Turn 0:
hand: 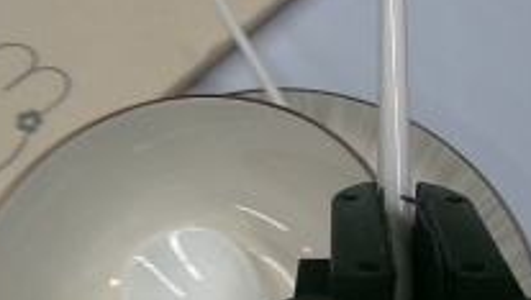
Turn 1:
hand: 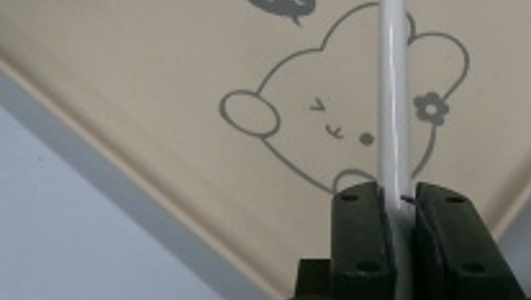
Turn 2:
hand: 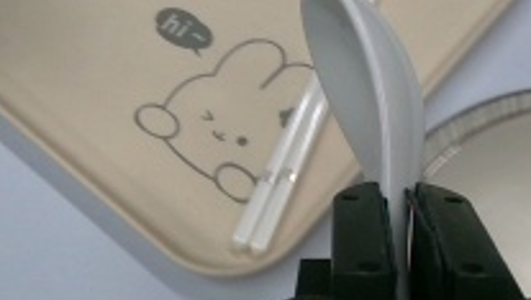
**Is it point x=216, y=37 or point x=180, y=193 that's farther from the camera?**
My answer is point x=216, y=37.

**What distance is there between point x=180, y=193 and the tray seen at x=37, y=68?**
Around 9.5cm.

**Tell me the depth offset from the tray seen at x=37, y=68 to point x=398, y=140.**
-15.7cm.

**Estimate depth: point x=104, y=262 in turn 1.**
About 17.4cm.

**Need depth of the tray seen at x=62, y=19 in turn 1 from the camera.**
Roughly 21.7cm from the viewpoint.

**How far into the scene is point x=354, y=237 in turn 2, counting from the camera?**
Estimated at 8.7cm.

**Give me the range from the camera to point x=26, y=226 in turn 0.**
Maybe 16.7cm.

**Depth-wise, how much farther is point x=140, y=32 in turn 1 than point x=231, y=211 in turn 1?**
3.7cm.

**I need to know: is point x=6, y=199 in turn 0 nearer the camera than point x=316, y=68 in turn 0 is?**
yes

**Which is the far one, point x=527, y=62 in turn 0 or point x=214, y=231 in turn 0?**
I'd go with point x=527, y=62 in turn 0.

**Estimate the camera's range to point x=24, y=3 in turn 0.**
That's 30.1cm.

